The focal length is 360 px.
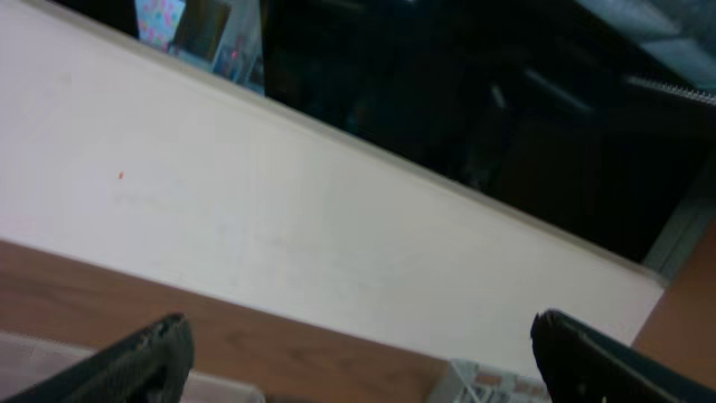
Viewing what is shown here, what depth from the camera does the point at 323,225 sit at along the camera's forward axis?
0.698 m

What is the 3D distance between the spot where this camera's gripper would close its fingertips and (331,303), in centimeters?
67.4

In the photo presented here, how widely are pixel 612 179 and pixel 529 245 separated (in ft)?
0.858

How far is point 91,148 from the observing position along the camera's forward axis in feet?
1.915

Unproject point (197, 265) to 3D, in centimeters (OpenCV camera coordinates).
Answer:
(-30.0, 11.7, 66.7)

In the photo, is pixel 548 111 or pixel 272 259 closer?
pixel 272 259

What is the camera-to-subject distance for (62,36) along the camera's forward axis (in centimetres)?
54.0

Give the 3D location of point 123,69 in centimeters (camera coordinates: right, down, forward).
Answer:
(-37.3, -20.9, 56.7)

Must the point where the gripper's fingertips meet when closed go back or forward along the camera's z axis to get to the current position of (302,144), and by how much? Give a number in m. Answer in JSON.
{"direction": "forward", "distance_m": 0.557}

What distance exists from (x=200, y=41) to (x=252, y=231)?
0.337m

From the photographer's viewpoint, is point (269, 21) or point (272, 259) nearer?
point (269, 21)

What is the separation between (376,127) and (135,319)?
0.519 m

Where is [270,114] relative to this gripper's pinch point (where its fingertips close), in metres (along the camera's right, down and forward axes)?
(-0.156, -0.186, 0.534)

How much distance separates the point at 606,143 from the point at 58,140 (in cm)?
106.8

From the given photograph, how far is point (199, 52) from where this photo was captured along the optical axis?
61.3 cm

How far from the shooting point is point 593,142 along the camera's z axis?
31.87 inches

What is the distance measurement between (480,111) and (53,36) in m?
0.735

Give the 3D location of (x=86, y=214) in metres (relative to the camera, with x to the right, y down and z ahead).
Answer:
(-0.462, 0.020, 0.607)

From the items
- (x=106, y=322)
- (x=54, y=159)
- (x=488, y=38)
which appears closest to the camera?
(x=106, y=322)

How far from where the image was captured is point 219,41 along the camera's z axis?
0.615m

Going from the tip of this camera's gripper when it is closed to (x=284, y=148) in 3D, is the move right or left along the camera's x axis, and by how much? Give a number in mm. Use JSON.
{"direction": "left", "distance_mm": 134}

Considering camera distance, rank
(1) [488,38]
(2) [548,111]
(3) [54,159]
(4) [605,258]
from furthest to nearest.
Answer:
(4) [605,258] → (2) [548,111] → (1) [488,38] → (3) [54,159]

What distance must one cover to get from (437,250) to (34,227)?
2.380 feet

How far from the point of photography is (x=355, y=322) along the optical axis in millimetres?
766

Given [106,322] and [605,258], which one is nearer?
[106,322]

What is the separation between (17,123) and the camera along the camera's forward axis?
0.555 metres

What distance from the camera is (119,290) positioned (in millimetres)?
596
